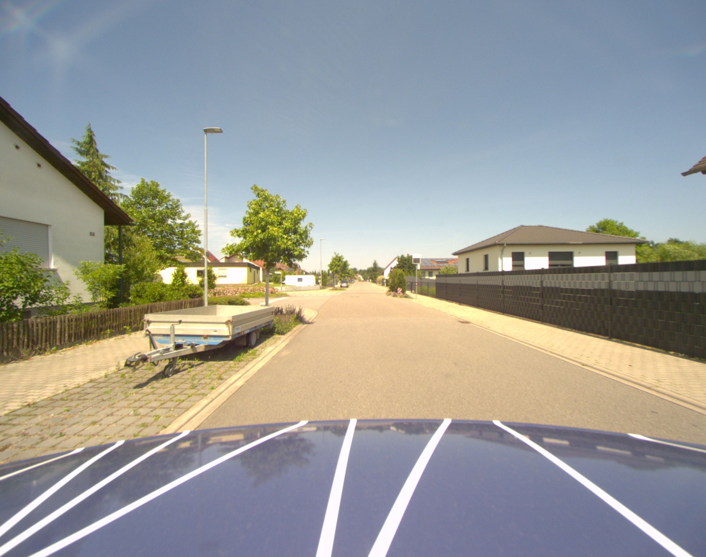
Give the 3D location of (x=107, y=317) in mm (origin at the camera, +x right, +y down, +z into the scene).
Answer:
(-6243, 1000, 7113)

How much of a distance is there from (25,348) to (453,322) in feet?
39.2

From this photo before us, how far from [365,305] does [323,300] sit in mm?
4860

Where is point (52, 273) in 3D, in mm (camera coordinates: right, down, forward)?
(-9142, -151, 8525)

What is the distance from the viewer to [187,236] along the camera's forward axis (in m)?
28.1

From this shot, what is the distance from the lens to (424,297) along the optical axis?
2593 centimetres

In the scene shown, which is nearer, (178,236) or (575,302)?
(575,302)

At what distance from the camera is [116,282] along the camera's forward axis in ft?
28.3

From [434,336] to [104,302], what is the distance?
9935mm

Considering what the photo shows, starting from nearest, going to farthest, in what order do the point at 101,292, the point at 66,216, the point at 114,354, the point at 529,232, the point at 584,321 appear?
the point at 114,354 → the point at 584,321 → the point at 101,292 → the point at 66,216 → the point at 529,232

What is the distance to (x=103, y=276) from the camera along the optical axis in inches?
329

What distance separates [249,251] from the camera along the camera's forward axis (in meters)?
8.88

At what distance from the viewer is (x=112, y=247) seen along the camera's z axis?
13041 mm

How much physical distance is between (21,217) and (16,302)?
3.77 meters

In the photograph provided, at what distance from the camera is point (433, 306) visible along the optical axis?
17425mm

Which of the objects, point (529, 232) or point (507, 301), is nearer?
point (507, 301)

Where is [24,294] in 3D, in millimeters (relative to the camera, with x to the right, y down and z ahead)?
(-6796, 345, 5783)

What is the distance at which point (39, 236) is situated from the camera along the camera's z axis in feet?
27.3

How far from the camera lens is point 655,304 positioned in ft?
19.0

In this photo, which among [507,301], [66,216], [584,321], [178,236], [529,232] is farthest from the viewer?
[178,236]

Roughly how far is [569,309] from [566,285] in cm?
72

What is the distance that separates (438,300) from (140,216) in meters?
24.6

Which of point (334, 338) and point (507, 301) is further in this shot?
point (507, 301)
